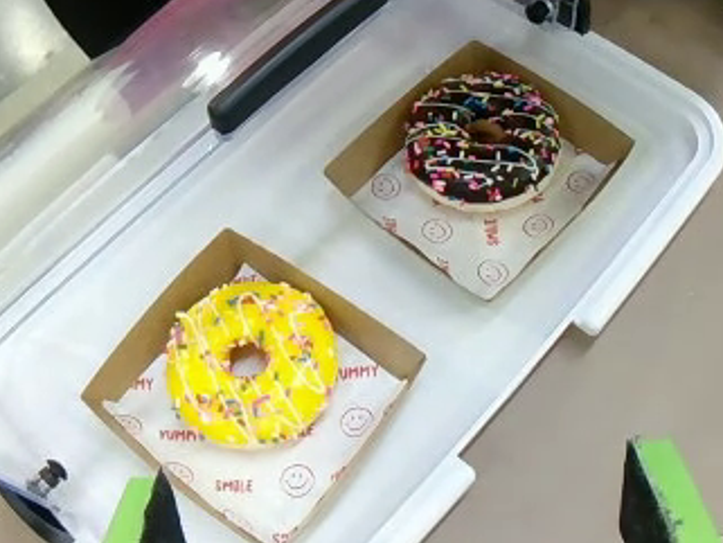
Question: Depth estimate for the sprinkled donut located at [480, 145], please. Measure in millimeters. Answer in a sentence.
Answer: From the lens, the sprinkled donut located at [480, 145] is about 473 millimeters away.

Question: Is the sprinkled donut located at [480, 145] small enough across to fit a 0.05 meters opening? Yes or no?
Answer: No.

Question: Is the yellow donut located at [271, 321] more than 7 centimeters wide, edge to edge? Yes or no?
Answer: Yes.

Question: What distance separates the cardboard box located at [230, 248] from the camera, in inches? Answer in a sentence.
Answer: The cardboard box located at [230, 248] has a depth from the camera of 18.2 inches.

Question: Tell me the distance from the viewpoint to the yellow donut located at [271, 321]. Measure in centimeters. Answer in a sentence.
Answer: The distance between the lens and the yellow donut located at [271, 321] is 42.9 centimeters.

